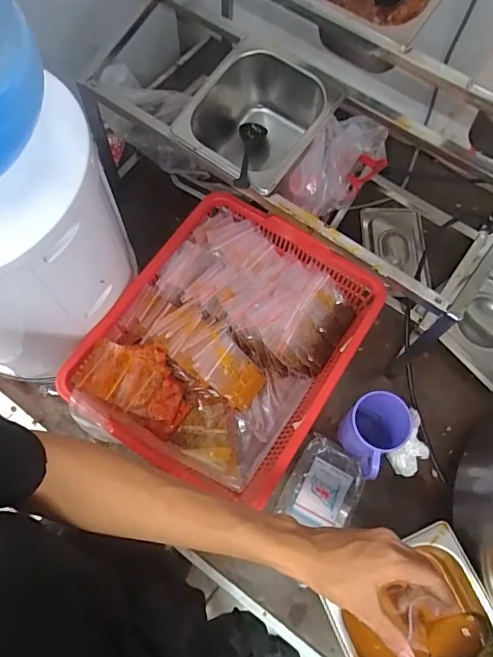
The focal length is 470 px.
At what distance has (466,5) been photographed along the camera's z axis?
24.56 inches

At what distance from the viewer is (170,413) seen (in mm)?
688

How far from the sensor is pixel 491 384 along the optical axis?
2.356 feet

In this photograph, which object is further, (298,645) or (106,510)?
(298,645)

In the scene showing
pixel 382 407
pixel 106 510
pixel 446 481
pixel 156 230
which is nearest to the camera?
pixel 106 510

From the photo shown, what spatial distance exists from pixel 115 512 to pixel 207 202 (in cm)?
47.1

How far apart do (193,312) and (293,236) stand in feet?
0.642

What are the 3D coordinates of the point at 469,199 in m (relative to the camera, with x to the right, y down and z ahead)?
(0.392, -0.228, 0.832)

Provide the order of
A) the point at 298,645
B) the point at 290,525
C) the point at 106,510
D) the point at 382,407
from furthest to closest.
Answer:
the point at 298,645 → the point at 382,407 → the point at 290,525 → the point at 106,510

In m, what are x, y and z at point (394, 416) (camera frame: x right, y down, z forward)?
(0.185, 0.110, 0.592)

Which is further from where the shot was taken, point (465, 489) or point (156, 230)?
point (156, 230)

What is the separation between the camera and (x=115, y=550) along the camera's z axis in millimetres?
445

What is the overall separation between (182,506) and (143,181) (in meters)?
0.662

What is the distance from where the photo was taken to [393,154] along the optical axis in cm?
87.6

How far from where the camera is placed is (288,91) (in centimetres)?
67.3

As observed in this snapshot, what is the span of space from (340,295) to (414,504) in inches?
12.60

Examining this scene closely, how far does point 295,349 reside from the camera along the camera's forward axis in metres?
0.686

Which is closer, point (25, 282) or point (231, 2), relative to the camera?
point (25, 282)

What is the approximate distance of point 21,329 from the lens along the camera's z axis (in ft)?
1.793

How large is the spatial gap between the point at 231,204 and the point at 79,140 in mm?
294

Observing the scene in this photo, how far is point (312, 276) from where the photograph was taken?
72.2 centimetres

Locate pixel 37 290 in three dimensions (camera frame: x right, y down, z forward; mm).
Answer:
(-219, -40, 497)

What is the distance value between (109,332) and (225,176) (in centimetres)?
26.4
